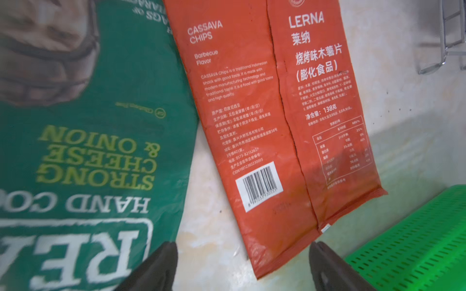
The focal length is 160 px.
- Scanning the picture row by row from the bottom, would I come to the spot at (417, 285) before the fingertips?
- Yes.
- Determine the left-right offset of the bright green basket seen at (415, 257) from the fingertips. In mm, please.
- 170 mm to the right or so.
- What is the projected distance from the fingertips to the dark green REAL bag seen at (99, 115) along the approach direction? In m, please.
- About 0.058 m, forward only.
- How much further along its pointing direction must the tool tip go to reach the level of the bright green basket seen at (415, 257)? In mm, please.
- 34 mm in the pointing direction.
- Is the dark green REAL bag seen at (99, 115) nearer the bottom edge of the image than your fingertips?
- No.
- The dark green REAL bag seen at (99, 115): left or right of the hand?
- Pretty sure it's left.
